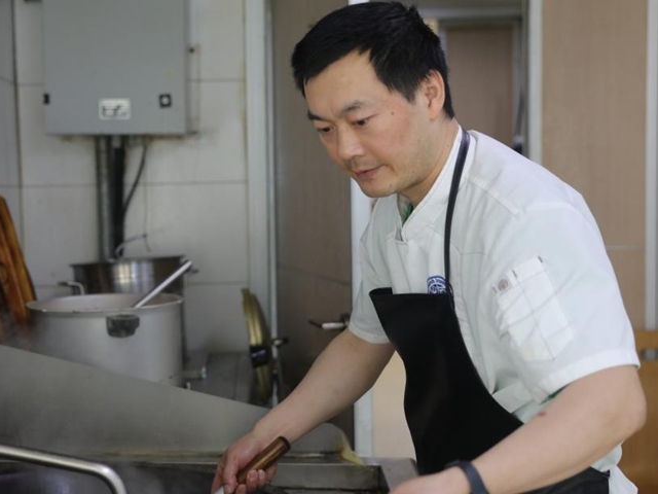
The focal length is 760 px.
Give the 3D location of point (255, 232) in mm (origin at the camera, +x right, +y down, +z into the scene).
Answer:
(-256, -52, 2641)

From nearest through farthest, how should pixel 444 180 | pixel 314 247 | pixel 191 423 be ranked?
1. pixel 444 180
2. pixel 191 423
3. pixel 314 247

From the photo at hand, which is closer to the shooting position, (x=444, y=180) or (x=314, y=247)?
(x=444, y=180)

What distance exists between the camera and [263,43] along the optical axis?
8.56 ft

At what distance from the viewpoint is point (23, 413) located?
1.40 metres

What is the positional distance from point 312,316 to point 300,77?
52.9 inches

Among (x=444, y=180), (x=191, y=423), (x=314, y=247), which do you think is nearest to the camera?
(x=444, y=180)

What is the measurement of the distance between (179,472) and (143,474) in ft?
0.23

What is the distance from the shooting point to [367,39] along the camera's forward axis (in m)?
0.98

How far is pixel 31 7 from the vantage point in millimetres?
2508

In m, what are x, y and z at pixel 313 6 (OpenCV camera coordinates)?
(-0.04, -0.67, 2.14)

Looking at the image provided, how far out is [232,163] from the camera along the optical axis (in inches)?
103

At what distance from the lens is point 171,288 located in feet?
7.50

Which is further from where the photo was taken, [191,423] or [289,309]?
[289,309]

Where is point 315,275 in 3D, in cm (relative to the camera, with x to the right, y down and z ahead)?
(-4, 8, 227)

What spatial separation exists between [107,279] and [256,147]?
2.38 feet

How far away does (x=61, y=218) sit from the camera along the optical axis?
2580mm

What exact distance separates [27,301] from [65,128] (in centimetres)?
68

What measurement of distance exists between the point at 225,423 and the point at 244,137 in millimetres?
1414

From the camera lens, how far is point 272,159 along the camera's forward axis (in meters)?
2.69

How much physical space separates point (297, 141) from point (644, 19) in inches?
47.8

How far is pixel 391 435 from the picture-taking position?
2167 mm
